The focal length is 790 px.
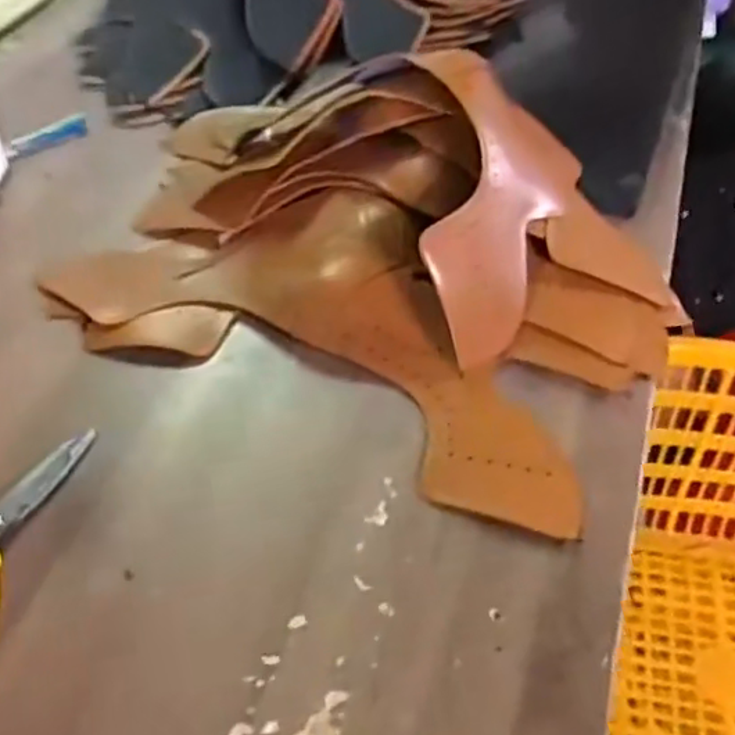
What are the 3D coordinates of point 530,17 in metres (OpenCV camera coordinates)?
(0.250, -0.533, 1.223)

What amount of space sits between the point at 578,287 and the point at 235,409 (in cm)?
25.4

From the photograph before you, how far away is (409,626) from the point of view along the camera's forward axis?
15.88 inches

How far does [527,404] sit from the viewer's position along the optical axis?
502 millimetres

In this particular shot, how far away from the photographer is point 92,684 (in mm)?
391

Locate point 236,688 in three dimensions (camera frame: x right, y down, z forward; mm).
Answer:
(-65, 160, 386)

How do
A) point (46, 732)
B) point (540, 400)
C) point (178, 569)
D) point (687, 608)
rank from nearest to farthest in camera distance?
point (46, 732), point (178, 569), point (540, 400), point (687, 608)

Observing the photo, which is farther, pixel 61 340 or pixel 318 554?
pixel 61 340

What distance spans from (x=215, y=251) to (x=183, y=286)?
4.5 cm

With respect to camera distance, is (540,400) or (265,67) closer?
(540,400)

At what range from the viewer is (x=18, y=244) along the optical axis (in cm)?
62.1

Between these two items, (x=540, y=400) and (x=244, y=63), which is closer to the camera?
(x=540, y=400)

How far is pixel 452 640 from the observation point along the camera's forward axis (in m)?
0.397

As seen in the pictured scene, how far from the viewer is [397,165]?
61.5cm

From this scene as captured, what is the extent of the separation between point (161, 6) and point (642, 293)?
56.0 cm

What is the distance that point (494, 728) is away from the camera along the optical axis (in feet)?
1.203

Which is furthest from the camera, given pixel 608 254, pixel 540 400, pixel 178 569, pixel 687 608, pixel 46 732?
pixel 687 608

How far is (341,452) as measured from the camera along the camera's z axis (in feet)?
1.576

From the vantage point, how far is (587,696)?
37.3 cm

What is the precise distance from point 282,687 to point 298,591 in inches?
2.02

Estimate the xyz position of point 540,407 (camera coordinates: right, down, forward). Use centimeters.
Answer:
(11.1, 2.6, 50.0)

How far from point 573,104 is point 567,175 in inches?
27.12

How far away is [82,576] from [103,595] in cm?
1.8
